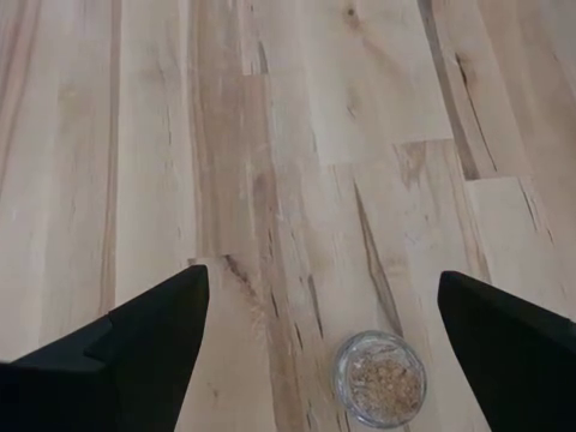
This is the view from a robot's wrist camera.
Forward distance along the gripper's axis, fingertips to the tan-lidded jar at (x=381, y=378)? Use centimeters. No need to be exact. Tell me briefly.
Roughly 3 cm.
left/right + up/down from the gripper's centerline to the tan-lidded jar at (x=381, y=378)
Use centimeters. No need to be exact. Answer in a sentence.
Move the gripper 3 cm to the right and 6 cm down.
